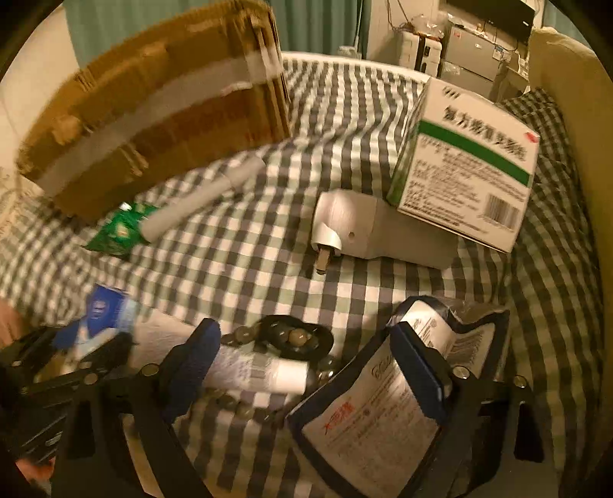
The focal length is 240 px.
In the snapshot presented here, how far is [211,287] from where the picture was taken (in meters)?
0.16

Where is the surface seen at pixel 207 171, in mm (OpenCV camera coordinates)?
(-98, -85, 210)

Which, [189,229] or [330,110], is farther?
[330,110]

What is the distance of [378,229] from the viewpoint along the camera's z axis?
138mm

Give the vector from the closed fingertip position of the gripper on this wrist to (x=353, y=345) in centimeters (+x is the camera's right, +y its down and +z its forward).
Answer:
(2.8, 1.7, 0.6)

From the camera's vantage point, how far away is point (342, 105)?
24.3cm

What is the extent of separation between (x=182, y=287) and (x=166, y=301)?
0.059ft

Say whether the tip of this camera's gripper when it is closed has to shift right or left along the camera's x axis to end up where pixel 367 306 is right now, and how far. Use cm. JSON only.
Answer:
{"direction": "right", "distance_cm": 3.9}

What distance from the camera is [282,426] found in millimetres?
112

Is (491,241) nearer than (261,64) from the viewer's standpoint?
Yes

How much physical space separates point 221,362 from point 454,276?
6.39 inches

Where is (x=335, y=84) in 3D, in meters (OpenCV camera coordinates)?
(0.040, -0.239, 0.264)

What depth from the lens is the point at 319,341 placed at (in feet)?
0.44

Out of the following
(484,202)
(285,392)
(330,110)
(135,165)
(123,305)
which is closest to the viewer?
(484,202)

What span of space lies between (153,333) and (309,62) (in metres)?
0.45

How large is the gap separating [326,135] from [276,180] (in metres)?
0.07

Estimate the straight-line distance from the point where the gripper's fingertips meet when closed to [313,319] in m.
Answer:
0.02

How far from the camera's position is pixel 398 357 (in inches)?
3.78

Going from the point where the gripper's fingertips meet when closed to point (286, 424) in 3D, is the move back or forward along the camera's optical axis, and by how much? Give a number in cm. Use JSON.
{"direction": "back", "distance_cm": 1.9}

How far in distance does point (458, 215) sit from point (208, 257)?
0.17 meters

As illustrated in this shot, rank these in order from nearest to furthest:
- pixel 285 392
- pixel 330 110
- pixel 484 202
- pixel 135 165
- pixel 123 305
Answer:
pixel 484 202
pixel 285 392
pixel 123 305
pixel 135 165
pixel 330 110

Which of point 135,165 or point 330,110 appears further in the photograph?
point 330,110

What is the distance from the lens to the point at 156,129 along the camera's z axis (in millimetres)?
147

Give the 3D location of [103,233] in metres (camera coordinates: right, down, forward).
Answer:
(-0.177, -0.021, 0.149)

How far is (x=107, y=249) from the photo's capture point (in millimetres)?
160

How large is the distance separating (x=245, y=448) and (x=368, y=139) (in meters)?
0.28

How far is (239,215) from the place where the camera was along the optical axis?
0.607ft
